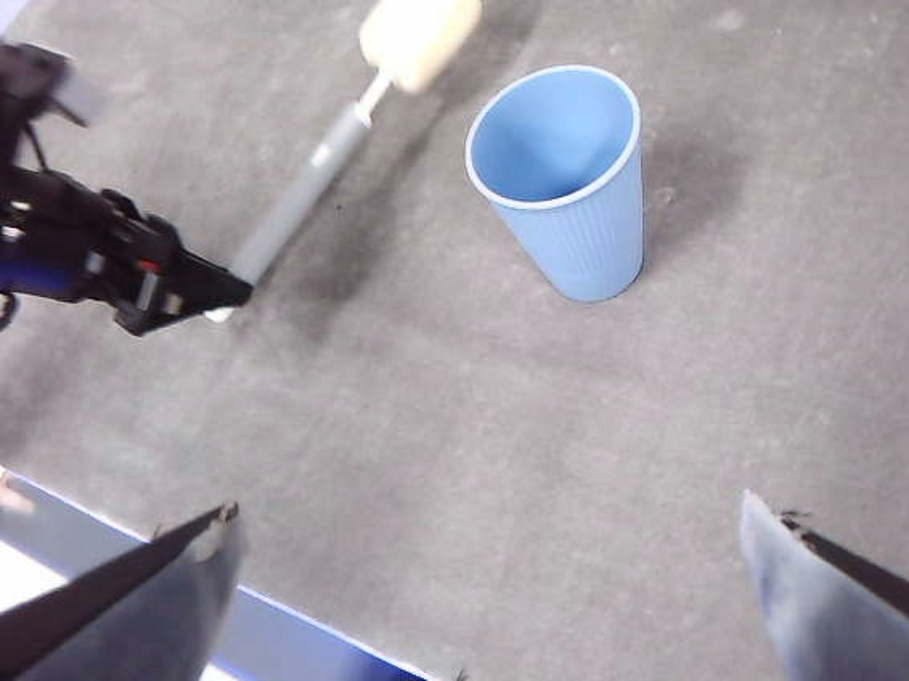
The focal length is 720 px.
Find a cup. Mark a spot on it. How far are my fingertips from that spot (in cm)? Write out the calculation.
Where the fingertips would meet: at (500, 522), depth ≈ 13.4 cm
Cup: at (561, 180), depth ≈ 40.7 cm
Forward = object depth - fingertip depth = 40.7 - 13.4 = 27.3 cm
Right of the fingertips ≈ 3.4 cm
Down from the fingertips ≈ -14.0 cm
Distance = √(forward² + right² + down²) = √(27.3² + 3.4² + (-14.0)²) = 30.9 cm
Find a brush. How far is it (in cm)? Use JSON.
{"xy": [322, 161], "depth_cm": 51.5}
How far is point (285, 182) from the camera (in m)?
0.537
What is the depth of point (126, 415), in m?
0.492
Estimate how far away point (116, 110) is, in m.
0.646
